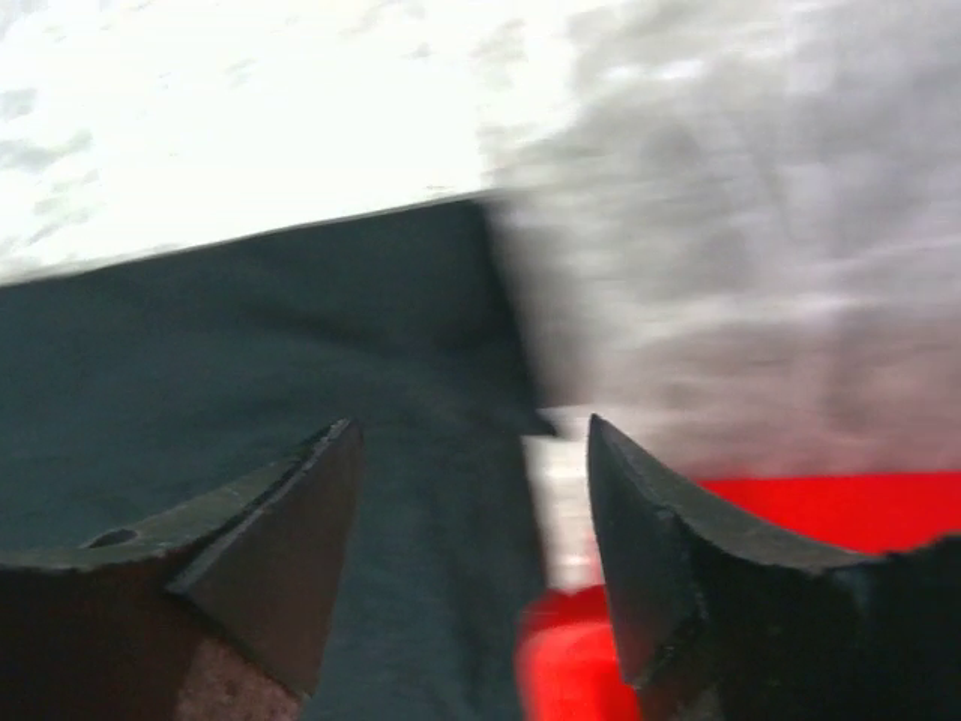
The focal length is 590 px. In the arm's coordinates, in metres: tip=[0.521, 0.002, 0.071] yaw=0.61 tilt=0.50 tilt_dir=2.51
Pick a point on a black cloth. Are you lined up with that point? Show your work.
Black cloth: pixel (161, 376)
Where the gripper would land: (505, 352)
Gap right in the picture ~ -0.132 m
Gap up in the picture ~ -0.018 m
Picture right, in the arm's axes = (cos(yaw), sin(yaw)) = (cos(0.61), sin(0.61)) = (0.820, 0.573)
Picture up, in the arm's axes = (-sin(yaw), cos(yaw)) = (-0.573, 0.820)
Move = gap right * picture right + gap up * picture up = -0.132 * (0.820, 0.573) + (-0.018) * (-0.573, 0.820) = (-0.098, -0.090) m
Goal = tip + move = (0.521, 0.002) + (-0.098, -0.090) = (0.423, -0.088) m
Length of the move = sqrt((-0.098)**2 + (-0.090)**2) = 0.133 m
Lined up (within 0.02 m)? 0.133 >= 0.02, so no
